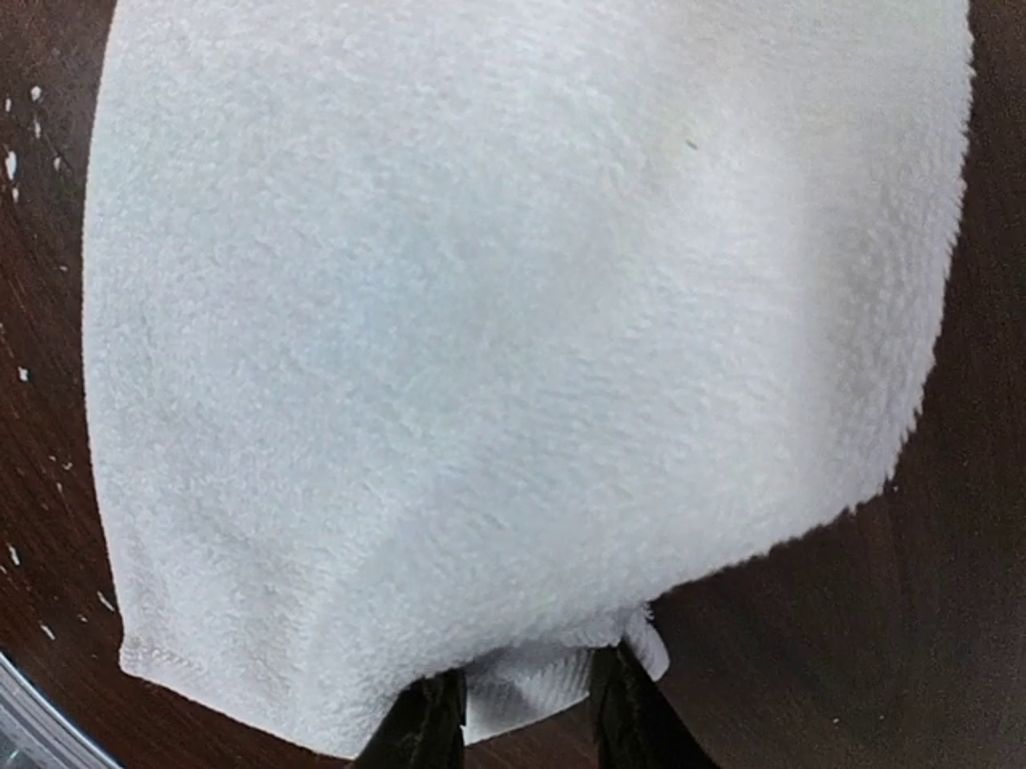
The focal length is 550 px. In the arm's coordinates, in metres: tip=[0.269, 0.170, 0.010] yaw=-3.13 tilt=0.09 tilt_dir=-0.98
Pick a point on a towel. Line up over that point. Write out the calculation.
Towel: at (504, 313)
Spot straight below the gripper: (529, 672)
Gap right in the image: about -0.002 m
Gap up in the image: about 0.066 m
Image right, in the arm's axes = (cos(yaw), sin(yaw)) = (cos(-3.13), sin(-3.13)) = (-1.000, -0.012)
Image up, in the arm's axes = (-sin(yaw), cos(yaw)) = (0.012, -1.000)
Move = gap right * image right + gap up * image up = -0.002 * (-1.000, -0.012) + 0.066 * (0.012, -1.000) = (0.003, -0.066) m
Target = tip + move = (0.269, 0.170) + (0.003, -0.066) = (0.272, 0.104) m
Length of the move = sqrt(0.003^2 + (-0.066)^2) = 0.066 m
Lined up already (within 0.02 m)? 0.066 >= 0.02, so no
